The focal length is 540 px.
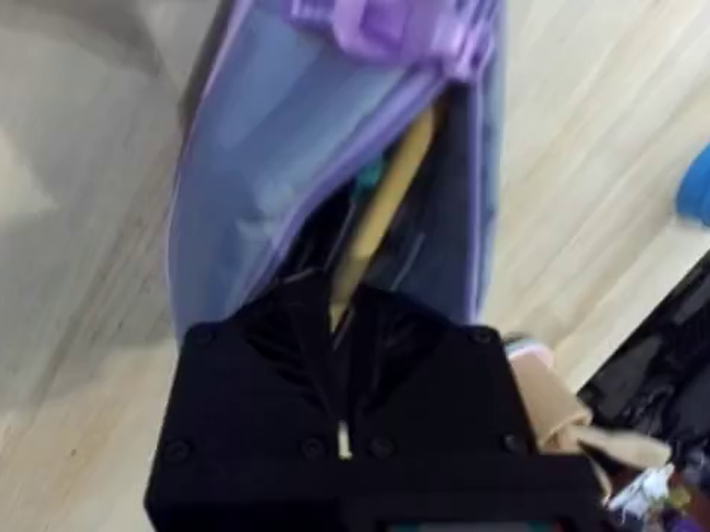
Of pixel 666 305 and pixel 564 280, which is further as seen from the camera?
pixel 666 305

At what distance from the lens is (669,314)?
236.6 cm

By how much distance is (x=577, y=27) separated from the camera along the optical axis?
273 millimetres

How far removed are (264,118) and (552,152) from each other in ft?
0.71

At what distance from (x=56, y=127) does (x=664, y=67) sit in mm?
323

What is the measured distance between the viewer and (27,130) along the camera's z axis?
191 millimetres

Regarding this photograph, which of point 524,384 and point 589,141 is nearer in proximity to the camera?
point 589,141

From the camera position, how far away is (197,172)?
0.19 metres

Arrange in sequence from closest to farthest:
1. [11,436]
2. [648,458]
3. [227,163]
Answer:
[227,163]
[11,436]
[648,458]

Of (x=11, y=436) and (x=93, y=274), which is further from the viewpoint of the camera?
(x=11, y=436)

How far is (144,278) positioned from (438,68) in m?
0.16

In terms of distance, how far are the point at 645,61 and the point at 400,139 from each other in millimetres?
207

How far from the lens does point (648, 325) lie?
2376 mm

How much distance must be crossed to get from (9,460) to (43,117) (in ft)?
0.60

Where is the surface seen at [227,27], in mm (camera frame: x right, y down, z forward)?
(-48, -90, 200)

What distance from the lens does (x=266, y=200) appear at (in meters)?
0.18

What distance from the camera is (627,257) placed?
425 millimetres

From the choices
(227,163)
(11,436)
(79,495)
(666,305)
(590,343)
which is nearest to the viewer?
(227,163)

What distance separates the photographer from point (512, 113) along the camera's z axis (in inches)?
11.33

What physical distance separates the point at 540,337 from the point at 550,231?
0.363ft

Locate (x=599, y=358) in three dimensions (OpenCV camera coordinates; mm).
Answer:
(226, 86, 508)

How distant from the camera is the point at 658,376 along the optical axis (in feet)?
7.76

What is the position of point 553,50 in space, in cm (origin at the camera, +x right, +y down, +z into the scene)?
(10.1, -10.9, 27.6)
